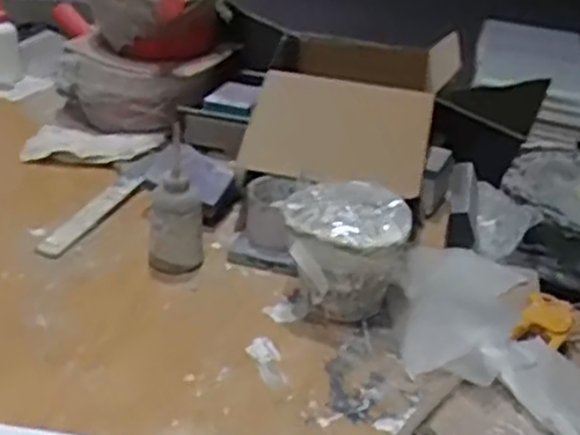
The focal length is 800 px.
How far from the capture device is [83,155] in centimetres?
113.2

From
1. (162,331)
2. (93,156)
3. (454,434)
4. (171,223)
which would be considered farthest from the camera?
(93,156)

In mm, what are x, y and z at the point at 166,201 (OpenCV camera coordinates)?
(-137, -17, 891)

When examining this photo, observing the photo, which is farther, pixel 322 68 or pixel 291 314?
pixel 322 68

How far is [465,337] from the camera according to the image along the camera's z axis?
80.9cm

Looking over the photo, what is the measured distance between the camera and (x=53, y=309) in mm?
852

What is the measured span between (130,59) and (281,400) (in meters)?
0.698

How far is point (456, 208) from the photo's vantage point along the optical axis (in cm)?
117.4

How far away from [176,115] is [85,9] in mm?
257

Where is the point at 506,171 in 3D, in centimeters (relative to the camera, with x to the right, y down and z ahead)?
(37.9, -8.0, 140.4)

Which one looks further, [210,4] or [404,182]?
[210,4]

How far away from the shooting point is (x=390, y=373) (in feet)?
2.601

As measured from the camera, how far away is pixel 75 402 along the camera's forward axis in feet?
2.361

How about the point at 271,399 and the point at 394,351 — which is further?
the point at 394,351

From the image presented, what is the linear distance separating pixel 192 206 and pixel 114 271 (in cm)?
11.8

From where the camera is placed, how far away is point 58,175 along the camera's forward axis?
1.103 m

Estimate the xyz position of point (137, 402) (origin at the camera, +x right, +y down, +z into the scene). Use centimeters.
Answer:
(-13.8, 16.7, 73.0)

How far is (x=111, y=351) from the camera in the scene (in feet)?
2.605

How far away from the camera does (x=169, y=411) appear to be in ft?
2.379

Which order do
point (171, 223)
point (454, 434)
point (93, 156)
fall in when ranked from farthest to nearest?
point (93, 156) → point (171, 223) → point (454, 434)

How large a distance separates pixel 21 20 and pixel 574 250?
3.424ft

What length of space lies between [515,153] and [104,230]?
2.557ft

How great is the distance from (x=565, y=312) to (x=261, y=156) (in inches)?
17.94
